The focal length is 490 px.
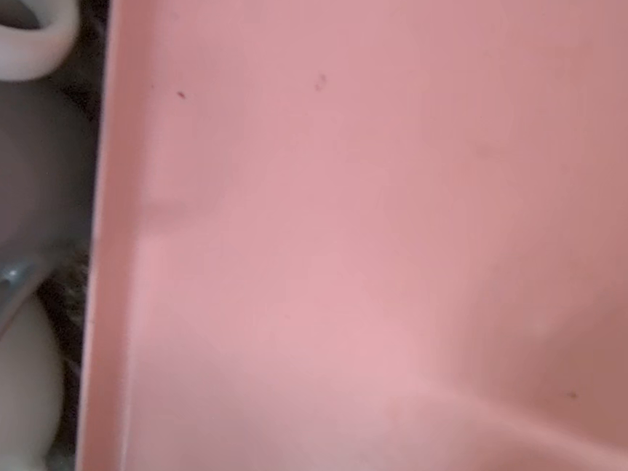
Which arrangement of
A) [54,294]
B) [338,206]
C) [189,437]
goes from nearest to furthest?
[338,206] → [189,437] → [54,294]

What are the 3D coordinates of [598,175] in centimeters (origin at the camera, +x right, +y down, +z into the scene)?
(5.9, -1.2, 9.3)

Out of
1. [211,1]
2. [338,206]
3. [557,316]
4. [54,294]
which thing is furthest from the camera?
[54,294]

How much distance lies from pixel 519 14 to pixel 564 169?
0.032m

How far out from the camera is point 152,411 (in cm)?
17.8

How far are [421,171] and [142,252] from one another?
0.100 m

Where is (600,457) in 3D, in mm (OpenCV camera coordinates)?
(64, 46, 95)

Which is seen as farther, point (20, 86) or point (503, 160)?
point (20, 86)

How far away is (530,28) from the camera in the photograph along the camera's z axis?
10.0 centimetres

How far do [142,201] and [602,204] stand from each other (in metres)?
0.135

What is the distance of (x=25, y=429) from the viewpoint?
0.195 meters

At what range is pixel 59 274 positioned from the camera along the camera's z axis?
8.15 inches

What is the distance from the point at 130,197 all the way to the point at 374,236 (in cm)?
8.4

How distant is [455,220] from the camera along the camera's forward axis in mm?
111

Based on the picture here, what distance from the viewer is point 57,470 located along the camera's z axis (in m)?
0.222

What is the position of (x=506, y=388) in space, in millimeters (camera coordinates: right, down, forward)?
(45, 34, 106)

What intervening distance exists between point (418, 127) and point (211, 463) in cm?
12.0

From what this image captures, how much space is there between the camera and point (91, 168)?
0.182 m

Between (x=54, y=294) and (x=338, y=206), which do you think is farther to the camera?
(x=54, y=294)

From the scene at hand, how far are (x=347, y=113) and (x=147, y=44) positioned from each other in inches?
2.70

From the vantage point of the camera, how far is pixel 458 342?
112 millimetres

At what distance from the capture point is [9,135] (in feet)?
0.514

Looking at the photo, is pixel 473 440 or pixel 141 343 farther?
pixel 141 343
